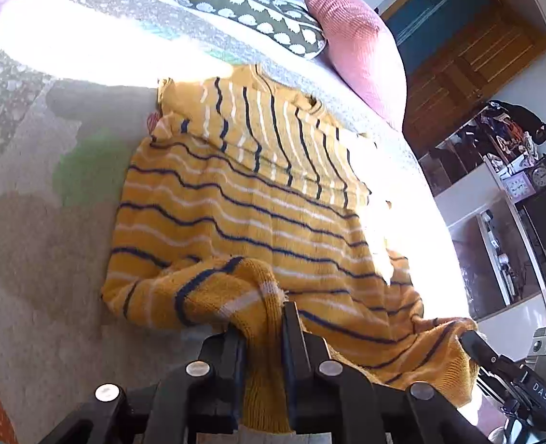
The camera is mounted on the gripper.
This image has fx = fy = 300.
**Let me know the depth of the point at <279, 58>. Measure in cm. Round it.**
about 57 cm

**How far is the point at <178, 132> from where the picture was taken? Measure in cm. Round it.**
about 27 cm

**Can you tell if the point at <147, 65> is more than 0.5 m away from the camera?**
no

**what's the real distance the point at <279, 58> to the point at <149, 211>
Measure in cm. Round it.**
about 52 cm

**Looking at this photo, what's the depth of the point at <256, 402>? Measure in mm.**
about 102 mm

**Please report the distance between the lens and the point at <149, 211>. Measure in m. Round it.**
about 0.21 m

